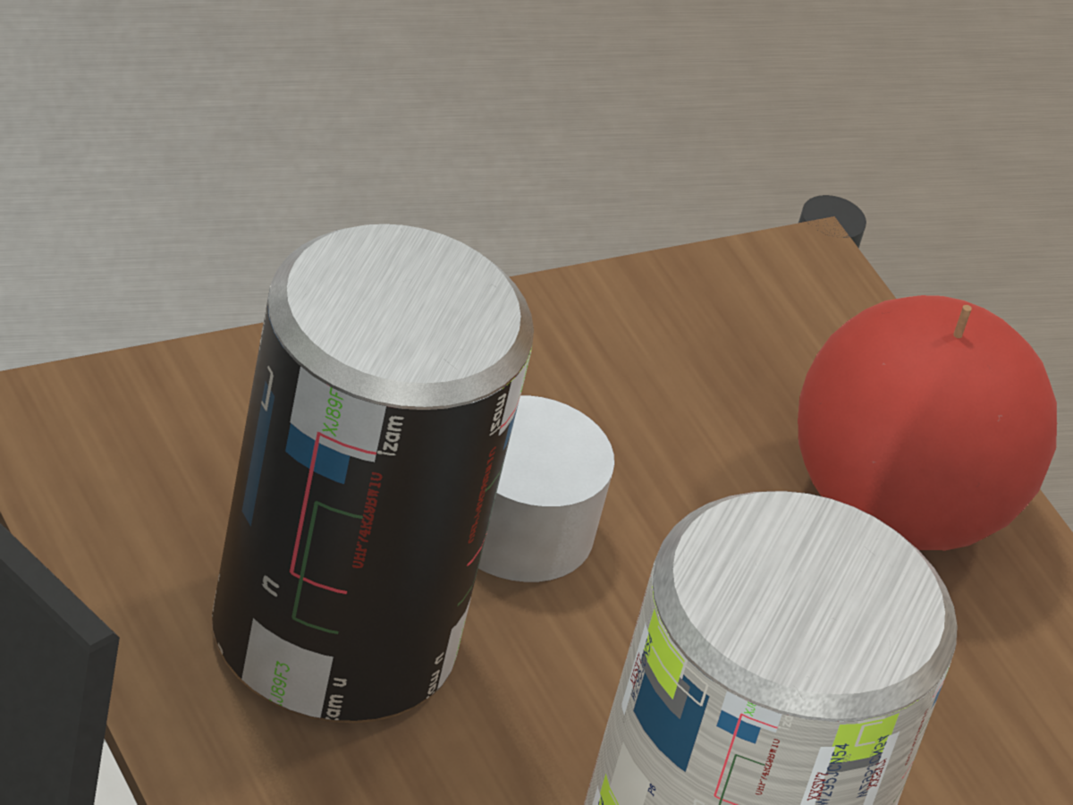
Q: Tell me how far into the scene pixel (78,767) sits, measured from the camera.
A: 767 mm.
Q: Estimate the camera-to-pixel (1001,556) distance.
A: 1052 mm.
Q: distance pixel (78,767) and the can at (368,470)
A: 149 mm.
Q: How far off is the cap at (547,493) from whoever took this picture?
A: 994 mm.
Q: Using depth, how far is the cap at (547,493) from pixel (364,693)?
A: 83 mm.
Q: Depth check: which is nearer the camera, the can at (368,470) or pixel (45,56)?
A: The can at (368,470).
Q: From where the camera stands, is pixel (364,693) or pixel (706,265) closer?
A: Pixel (364,693).
